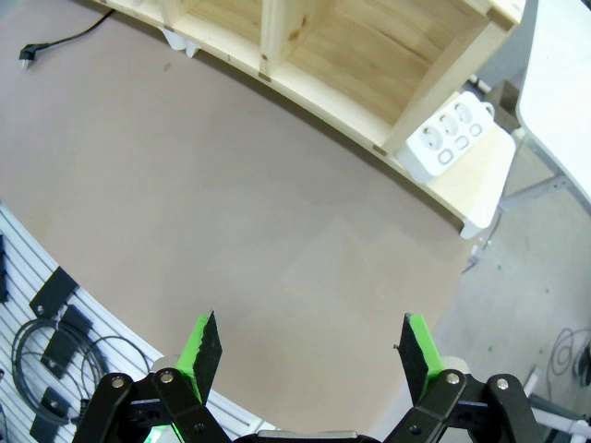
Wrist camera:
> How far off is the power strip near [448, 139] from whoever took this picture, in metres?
Around 0.43 metres.
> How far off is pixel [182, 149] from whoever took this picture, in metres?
Around 0.47 metres.
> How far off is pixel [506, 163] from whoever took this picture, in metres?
Around 0.48 metres.
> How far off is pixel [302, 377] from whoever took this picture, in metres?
Around 0.44 metres.
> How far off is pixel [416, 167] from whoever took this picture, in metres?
Around 0.43 metres.
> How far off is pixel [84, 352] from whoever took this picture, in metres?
Around 0.52 metres.
